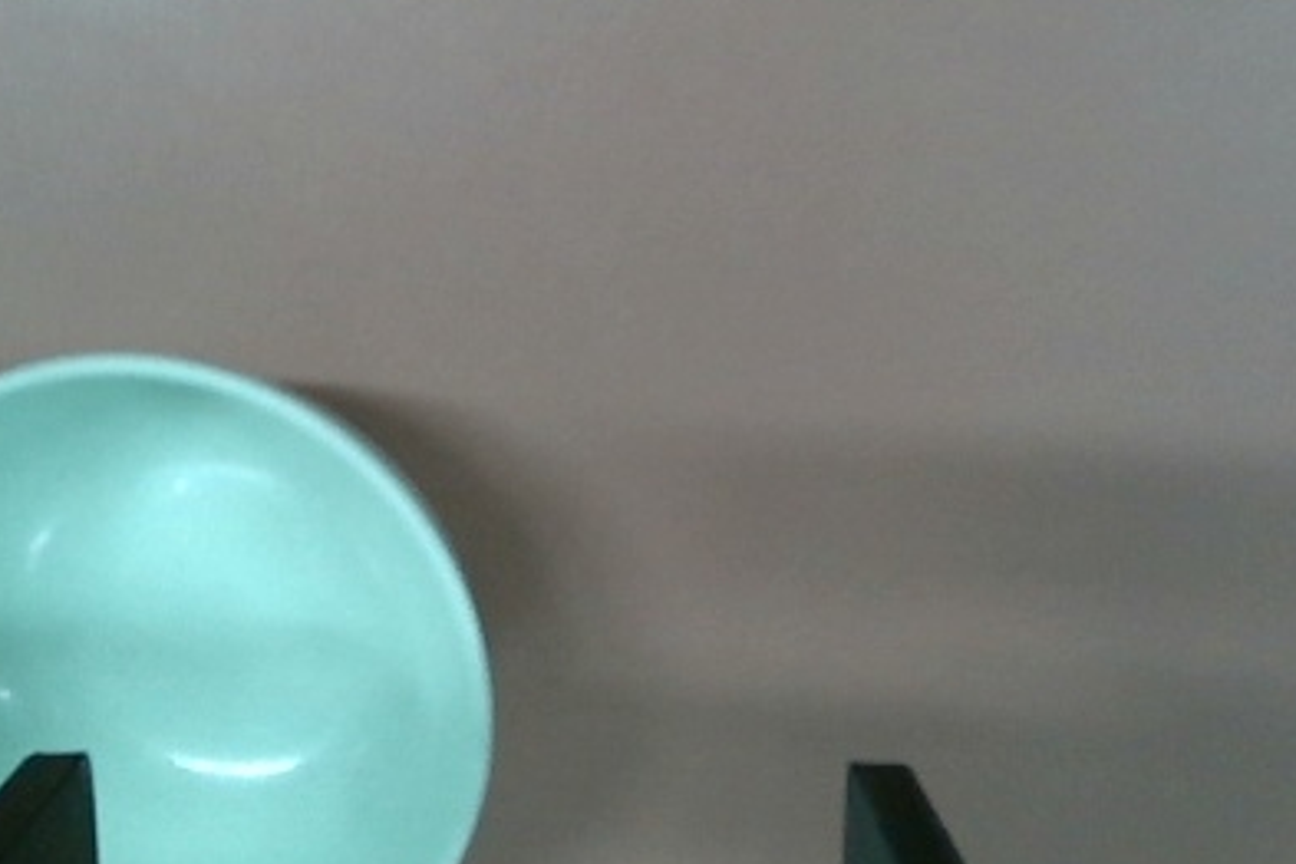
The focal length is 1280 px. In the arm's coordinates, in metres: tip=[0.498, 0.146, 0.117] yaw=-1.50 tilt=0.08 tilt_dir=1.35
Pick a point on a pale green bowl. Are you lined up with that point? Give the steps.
Pale green bowl: at (143, 565)
Going straight down, the gripper lands at: (554, 539)
Gap right in the image ≈ -0.095 m
Gap up in the image ≈ -0.006 m
Image right, in the arm's axes = (cos(yaw), sin(yaw)) = (cos(-1.50), sin(-1.50)) = (0.071, -0.997)
Image up, in the arm's axes = (-sin(yaw), cos(yaw)) = (0.997, 0.071)
Move = gap right × image right + gap up × image up = -0.095 × (0.071, -0.997) + (-0.006) × (0.997, 0.071) = (-0.013, 0.094) m
Goal = tip + move = (0.498, 0.146) + (-0.013, 0.094) = (0.485, 0.240) m
Length of the move = √((-0.013)² + 0.094²) = 0.095 m
Lined up (within 0.02 m)? 0.095 ≥ 0.02, so no
